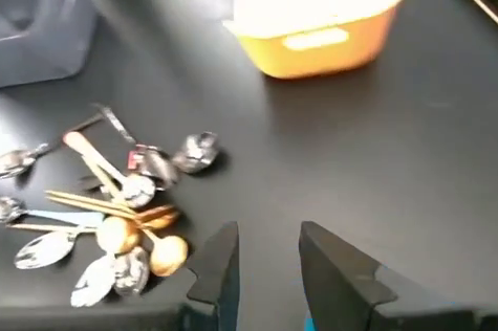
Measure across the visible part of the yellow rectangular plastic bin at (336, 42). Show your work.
True size ≈ 13.0 cm
Edge pixels: (246, 52), (389, 28)
Size in pixels = √((389 - 246)² + (52 - 28)²) = 145 px
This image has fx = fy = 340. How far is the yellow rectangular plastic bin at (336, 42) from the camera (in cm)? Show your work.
Depth = focal length × true size / size in pixels = 340 × 13.0 / 145 = 30.5 cm
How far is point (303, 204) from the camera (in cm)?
31.7
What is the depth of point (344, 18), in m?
0.278
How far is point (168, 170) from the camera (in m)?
0.364
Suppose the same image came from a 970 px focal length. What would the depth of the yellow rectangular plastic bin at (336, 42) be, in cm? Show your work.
Depth = focal length × true size / size in pixels = 970 × 13.0 / 145 = 87.0 cm
